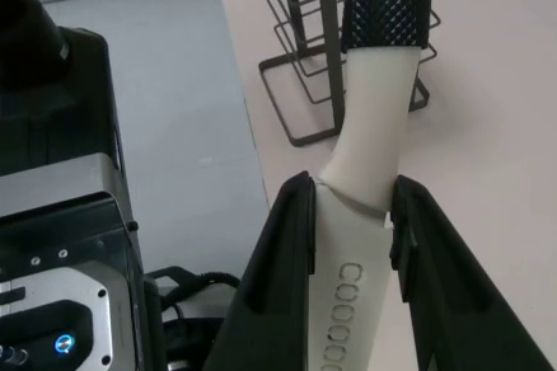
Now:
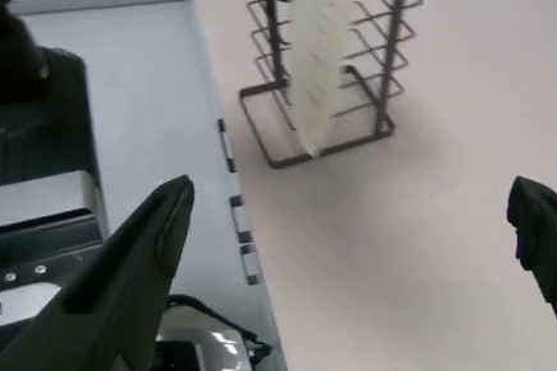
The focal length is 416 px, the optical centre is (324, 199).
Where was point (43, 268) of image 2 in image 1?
[66, 253]
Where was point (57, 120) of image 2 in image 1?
[78, 101]
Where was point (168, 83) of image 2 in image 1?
[206, 60]
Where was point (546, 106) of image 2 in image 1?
out of view
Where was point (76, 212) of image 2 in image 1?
[96, 196]
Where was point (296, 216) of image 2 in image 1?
hidden
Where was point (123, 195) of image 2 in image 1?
[166, 173]
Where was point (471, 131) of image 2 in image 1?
[516, 98]
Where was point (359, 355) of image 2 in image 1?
[384, 347]
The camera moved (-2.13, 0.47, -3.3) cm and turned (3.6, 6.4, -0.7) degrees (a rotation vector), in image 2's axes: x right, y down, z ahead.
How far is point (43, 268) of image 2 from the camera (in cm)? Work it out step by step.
Same point in image 1: (66, 253)
Lens distortion: small
With the camera's turn undone = (66, 253) rotated by (-3.6, -6.4, 0.7) degrees = (-8, 282)
Disparity in x = -8 - 43 = -51 px
Pixels from centre = -8 - 324 = -332 px
Depth = (focal length × move right - pixels from centre × move ahead) / disparity = (416 × (-2.13) - (-332) × (-3.3)) / (-51) = (-886.08 - 1095.6) / (-51) = -1981.68 / (-51) = 38.9 cm
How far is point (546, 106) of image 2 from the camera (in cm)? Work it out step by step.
Same point in image 1: out of view, so can't triangulate
Depth by eye ≈ 49.4 cm
